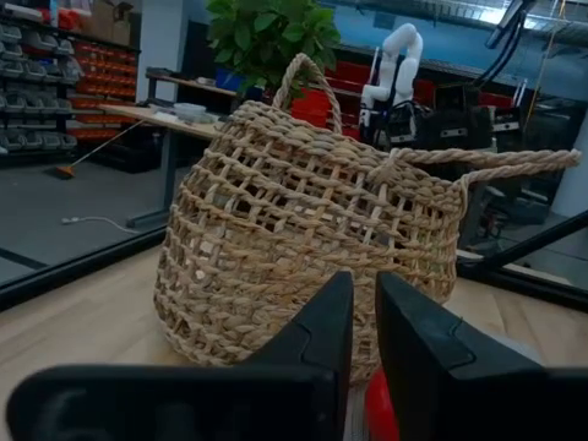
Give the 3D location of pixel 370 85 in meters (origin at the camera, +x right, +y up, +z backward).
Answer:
(0.509, 0.892, -2.583)

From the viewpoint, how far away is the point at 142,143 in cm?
434.8

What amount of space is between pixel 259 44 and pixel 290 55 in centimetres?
5.2

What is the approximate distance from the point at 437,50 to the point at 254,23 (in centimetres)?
489.5

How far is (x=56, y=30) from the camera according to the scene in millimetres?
3789

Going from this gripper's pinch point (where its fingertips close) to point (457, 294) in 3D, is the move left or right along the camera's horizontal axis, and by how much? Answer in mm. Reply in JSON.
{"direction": "right", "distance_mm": 255}

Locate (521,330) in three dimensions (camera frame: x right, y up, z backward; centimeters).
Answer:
(33.9, -16.4, -55.6)

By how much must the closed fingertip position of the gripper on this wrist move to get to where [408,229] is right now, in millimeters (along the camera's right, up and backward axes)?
(57, 14, -158)

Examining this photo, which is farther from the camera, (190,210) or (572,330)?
(572,330)

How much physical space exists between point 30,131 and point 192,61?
2028 mm

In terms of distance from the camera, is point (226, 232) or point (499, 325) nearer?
point (226, 232)

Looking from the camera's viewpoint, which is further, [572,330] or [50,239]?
[50,239]

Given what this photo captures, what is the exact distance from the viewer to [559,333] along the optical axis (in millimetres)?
565

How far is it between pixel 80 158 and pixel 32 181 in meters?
0.81

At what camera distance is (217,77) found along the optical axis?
488.9cm

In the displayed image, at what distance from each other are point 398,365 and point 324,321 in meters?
0.02

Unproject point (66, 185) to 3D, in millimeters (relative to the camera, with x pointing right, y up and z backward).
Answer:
(-1895, 292, -3520)

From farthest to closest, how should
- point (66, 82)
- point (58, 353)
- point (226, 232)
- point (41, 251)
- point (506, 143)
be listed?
point (66, 82)
point (41, 251)
point (506, 143)
point (58, 353)
point (226, 232)

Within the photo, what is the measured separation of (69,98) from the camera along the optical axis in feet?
13.55

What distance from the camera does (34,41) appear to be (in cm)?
368.2

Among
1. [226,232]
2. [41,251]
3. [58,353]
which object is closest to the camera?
[226,232]

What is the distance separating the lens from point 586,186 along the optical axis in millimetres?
4613

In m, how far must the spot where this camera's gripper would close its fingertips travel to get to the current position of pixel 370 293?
0.17

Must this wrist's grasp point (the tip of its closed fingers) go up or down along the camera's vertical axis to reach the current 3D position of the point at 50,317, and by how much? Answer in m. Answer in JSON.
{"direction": "down", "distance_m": 0.077}

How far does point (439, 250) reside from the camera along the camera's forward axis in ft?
0.92

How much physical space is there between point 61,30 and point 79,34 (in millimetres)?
168

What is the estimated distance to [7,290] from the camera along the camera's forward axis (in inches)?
16.57
